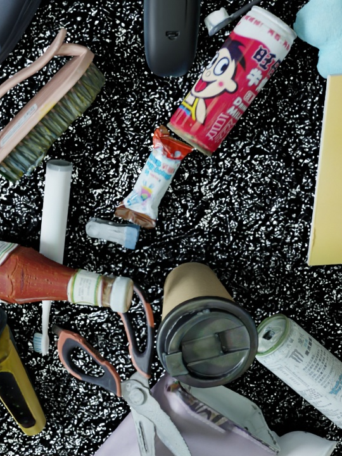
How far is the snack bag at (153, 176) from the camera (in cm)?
58.9
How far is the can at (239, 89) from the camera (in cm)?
54.5
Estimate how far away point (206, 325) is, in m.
0.53
